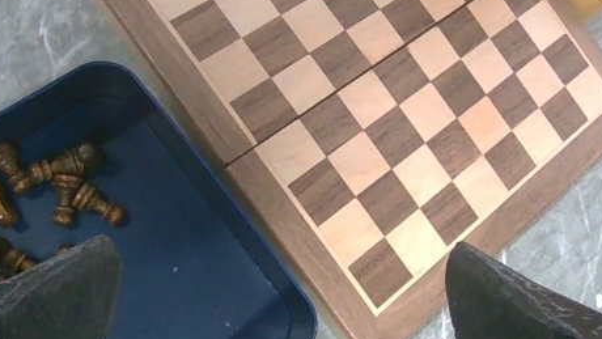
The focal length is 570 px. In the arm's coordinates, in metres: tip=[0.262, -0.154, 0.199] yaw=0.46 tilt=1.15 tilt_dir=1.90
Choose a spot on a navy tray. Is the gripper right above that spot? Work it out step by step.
Navy tray: at (213, 323)
Going straight down, the gripper lands at: (198, 288)
Error right in the image ≈ 0.009 m
Error up in the image ≈ -0.019 m
Image right, in the arm's axes = (cos(yaw), sin(yaw)) = (cos(0.46), sin(0.46)) = (0.896, 0.444)
Image up, in the arm's axes = (-sin(yaw), cos(yaw)) = (-0.444, 0.896)
Move = error right · image right + error up · image up = 0.009 · (0.896, 0.444) + (-0.019) · (-0.444, 0.896) = (0.017, -0.013) m
Goal = tip + move = (0.262, -0.154) + (0.017, -0.013) = (0.279, -0.167) m
Length of the move = √(0.017² + (-0.013)²) = 0.021 m
Lined up (within 0.02 m)? 0.021 ≥ 0.02, so no
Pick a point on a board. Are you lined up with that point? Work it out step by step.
Board: at (399, 93)
Going straight down, the gripper lands at: (198, 288)
Error right in the image ≈ 0.118 m
Error up in the image ≈ 0.126 m
Image right, in the arm's axes = (cos(yaw), sin(yaw)) = (cos(0.46), sin(0.46)) = (0.896, 0.444)
Image up, in the arm's axes = (-sin(yaw), cos(yaw)) = (-0.444, 0.896)
Move = error right · image right + error up · image up = 0.118 · (0.896, 0.444) + 0.126 · (-0.444, 0.896) = (0.050, 0.165) m
Goal = tip + move = (0.262, -0.154) + (0.050, 0.165) = (0.312, 0.011) m
Length of the move = √(0.050² + 0.165²) = 0.172 m
Lined up (within 0.02 m)? 0.172 ≥ 0.02, so no
